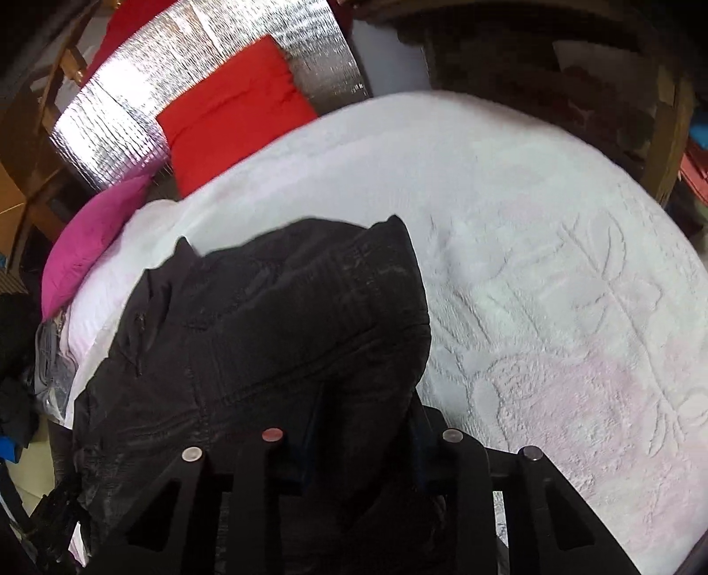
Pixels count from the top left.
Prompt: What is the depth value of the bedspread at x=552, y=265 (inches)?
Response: 5.5 inches

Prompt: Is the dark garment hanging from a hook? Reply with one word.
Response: No

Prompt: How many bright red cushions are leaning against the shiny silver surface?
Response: Just one

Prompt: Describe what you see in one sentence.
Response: A black garment lies on a white bedspread with a raised floral pattern, with red and magenta cushions and a shiny silver panel at the far edge, and dark gripper parts in the foreground.

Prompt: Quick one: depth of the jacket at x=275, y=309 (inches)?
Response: 6.2 inches

